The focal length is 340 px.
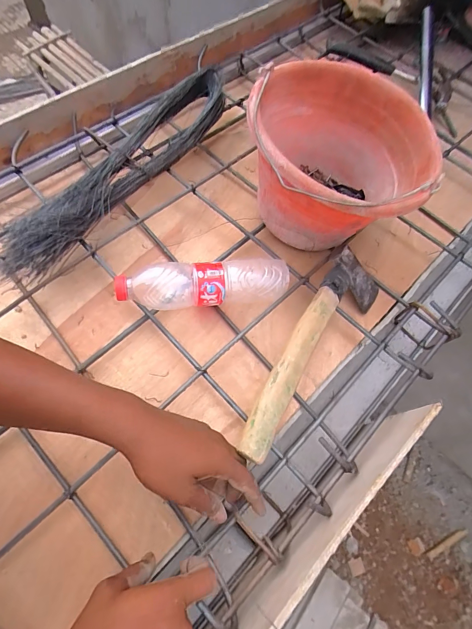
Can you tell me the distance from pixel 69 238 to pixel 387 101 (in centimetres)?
47.8

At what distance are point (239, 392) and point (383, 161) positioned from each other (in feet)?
1.282

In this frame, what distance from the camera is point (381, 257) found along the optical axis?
1.797ft

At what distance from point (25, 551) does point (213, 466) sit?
236mm

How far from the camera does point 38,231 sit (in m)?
0.442

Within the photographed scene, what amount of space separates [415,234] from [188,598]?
0.575 metres

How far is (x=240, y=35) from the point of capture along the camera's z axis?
28.02 inches

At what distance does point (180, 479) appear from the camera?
303 millimetres

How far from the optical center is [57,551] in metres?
0.372

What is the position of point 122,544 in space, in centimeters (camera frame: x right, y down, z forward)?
(-12.3, 25.0, 37.3)

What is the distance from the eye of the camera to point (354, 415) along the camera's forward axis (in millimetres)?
514

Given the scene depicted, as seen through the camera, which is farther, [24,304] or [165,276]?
[24,304]

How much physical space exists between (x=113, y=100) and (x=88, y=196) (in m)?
0.261

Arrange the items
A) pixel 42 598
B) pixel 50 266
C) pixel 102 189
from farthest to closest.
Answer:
pixel 102 189 → pixel 50 266 → pixel 42 598

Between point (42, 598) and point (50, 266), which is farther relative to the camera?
point (50, 266)

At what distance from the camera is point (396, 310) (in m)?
0.529

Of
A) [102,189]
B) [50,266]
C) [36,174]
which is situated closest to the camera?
[50,266]

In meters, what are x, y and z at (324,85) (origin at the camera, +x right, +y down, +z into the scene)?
(0.121, -0.316, 0.474)

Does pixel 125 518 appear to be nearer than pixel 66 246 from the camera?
Yes

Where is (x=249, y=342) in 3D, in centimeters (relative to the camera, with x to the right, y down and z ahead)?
(1.9, 4.0, 48.2)

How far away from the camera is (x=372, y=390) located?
0.530 meters

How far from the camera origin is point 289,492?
1.507 feet

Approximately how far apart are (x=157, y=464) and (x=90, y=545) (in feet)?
0.581
